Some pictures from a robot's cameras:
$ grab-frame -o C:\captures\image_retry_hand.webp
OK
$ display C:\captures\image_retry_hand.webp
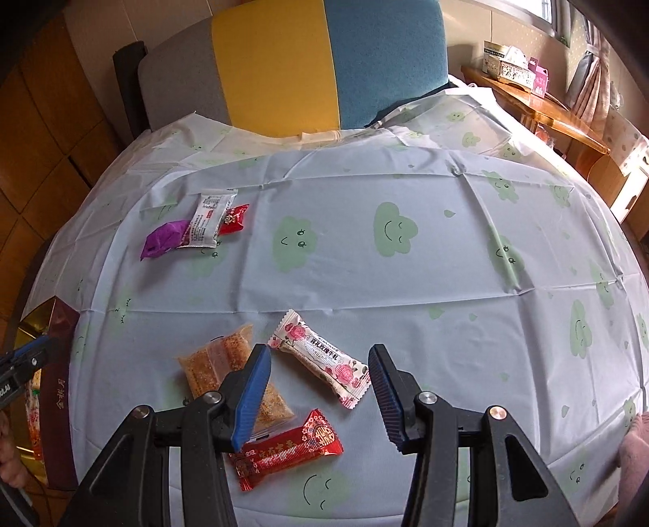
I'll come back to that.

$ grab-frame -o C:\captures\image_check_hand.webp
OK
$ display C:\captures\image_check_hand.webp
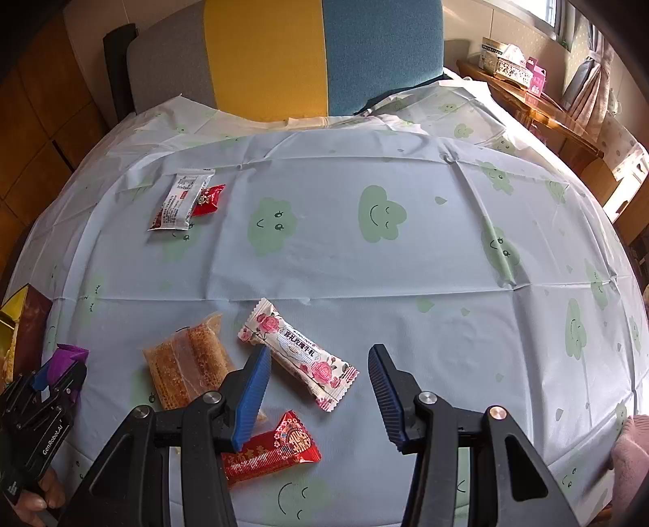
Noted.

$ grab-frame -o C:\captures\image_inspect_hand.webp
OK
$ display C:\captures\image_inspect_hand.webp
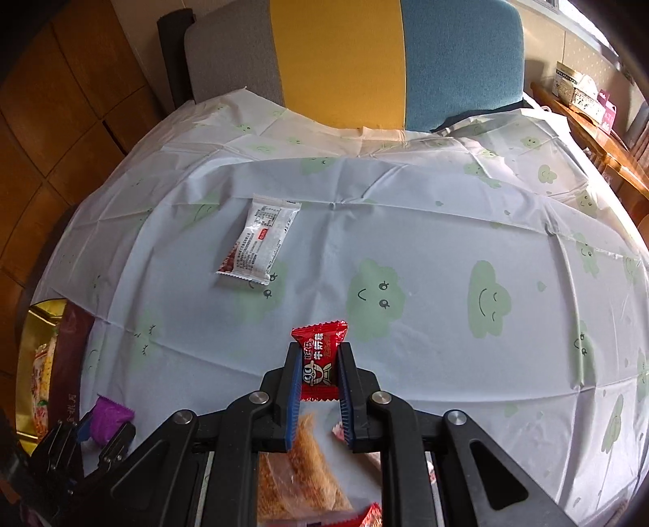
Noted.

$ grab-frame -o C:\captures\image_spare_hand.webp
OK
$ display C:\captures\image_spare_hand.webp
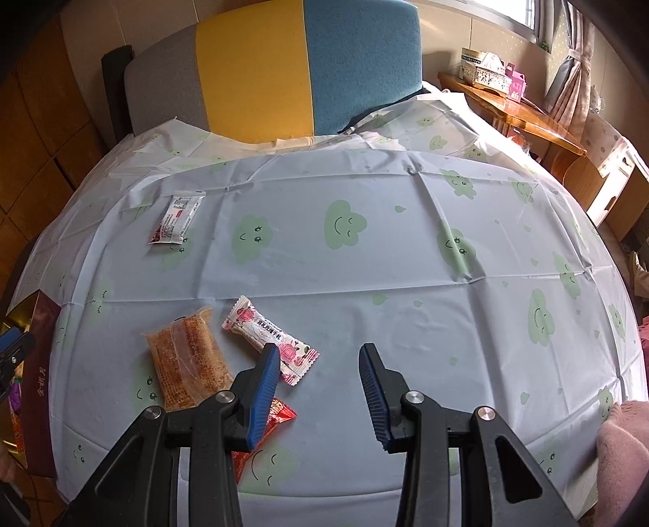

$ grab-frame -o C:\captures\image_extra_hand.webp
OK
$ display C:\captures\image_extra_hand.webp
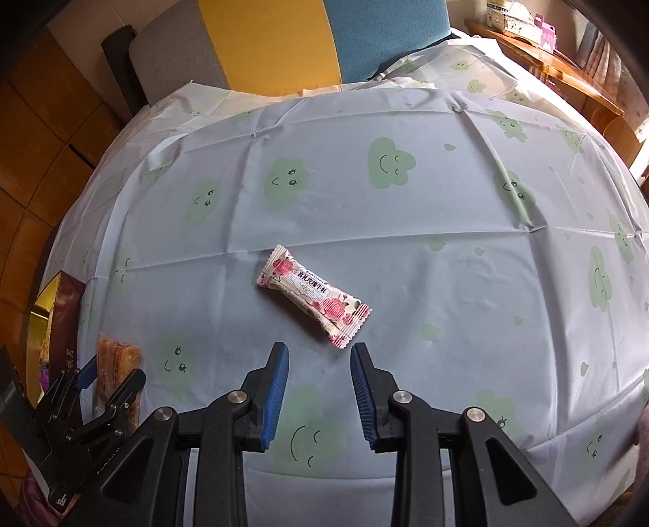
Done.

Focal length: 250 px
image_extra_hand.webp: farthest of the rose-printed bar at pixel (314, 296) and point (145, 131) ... point (145, 131)
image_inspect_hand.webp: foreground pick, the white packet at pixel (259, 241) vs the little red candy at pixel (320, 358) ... little red candy
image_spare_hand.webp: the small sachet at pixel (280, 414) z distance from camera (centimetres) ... 15.9
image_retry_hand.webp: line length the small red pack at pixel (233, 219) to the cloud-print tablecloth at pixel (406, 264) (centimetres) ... 18.2
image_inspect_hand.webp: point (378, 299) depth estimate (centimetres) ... 18.9
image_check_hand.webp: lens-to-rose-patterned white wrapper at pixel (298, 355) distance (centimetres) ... 14.9
